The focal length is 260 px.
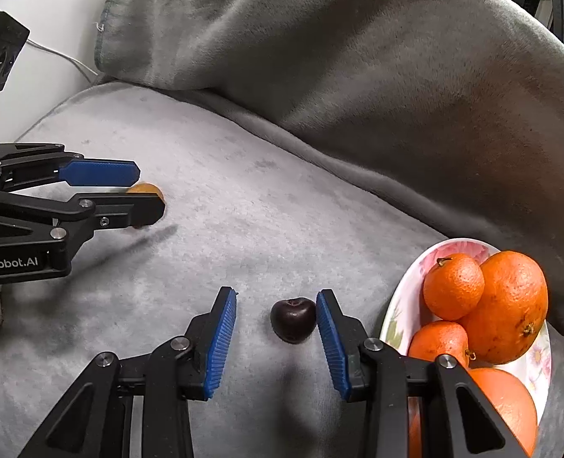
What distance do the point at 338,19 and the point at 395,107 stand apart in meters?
0.073

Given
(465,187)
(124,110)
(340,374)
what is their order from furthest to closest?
(124,110) → (465,187) → (340,374)

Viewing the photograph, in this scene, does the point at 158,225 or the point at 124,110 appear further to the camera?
the point at 124,110

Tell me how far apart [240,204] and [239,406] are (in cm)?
12.7

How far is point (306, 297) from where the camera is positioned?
0.144 metres

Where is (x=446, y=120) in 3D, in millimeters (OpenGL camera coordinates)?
(107, 70, -131)

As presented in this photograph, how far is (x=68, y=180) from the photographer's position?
4.72 inches

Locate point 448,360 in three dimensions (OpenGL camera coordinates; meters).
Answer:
(0.057, -0.044, -0.065)

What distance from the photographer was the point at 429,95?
127mm

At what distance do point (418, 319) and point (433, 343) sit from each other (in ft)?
0.074

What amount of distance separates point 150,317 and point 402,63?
217 millimetres

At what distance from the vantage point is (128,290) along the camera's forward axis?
130 millimetres

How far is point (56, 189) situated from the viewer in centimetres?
16.2

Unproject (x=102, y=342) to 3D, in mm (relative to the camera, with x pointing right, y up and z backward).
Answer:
(-101, -64, -109)

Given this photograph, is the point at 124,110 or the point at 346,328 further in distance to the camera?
the point at 124,110

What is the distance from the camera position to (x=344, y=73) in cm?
16.0

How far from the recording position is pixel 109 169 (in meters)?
0.138

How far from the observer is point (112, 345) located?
0.109 metres

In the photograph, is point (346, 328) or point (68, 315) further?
point (68, 315)

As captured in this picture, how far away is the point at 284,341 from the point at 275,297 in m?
0.026

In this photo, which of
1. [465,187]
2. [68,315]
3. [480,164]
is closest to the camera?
[68,315]

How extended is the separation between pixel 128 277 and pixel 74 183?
0.073m

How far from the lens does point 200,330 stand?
0.272ft
